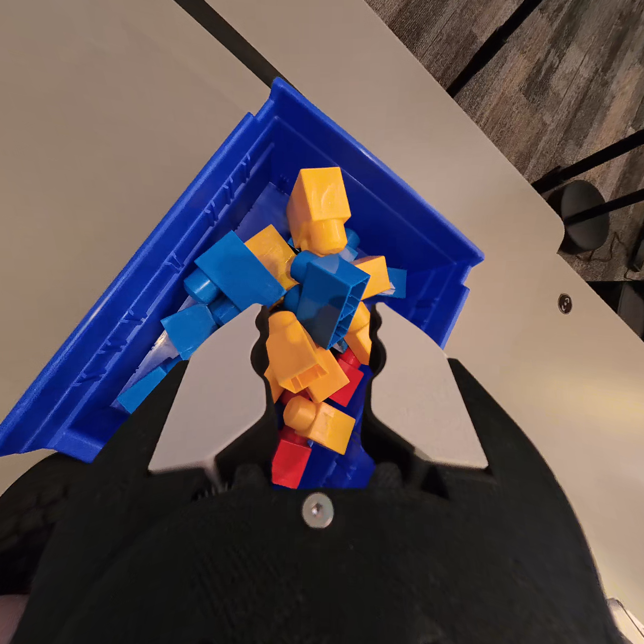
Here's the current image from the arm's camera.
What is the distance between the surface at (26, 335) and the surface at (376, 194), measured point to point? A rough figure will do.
31 cm
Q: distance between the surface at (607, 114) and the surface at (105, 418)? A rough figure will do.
271 cm
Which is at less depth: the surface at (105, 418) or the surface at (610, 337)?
the surface at (105, 418)
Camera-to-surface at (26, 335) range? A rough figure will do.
22 cm
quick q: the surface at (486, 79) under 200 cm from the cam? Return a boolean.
true
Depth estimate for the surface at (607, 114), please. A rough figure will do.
163 cm
